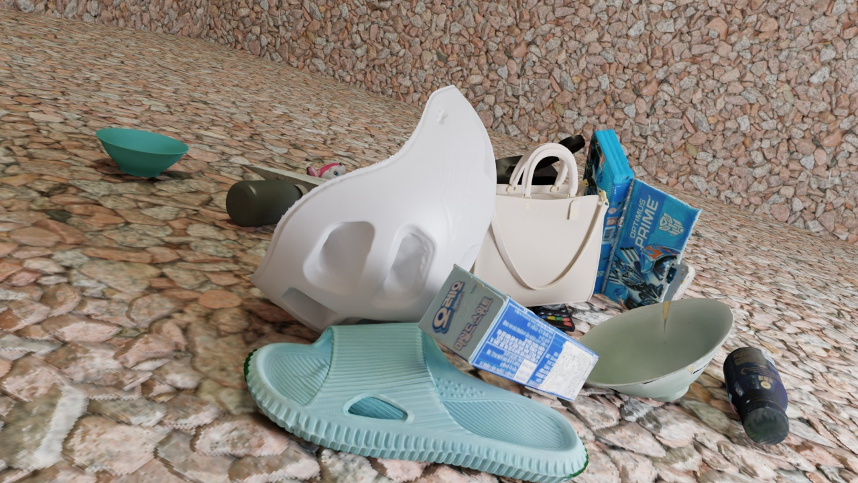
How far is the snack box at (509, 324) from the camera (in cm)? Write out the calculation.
Endpoints: (435, 297), (581, 387)
Actual size ≈ 14.4 cm
Size in the image = √((581 − 435)² + (387 − 297)²) = 172 px
Focal length ≈ 620 px
Distance = focal length × actual size ÷ size in the image = 620 × 14.4 ÷ 172 = 51.9 cm
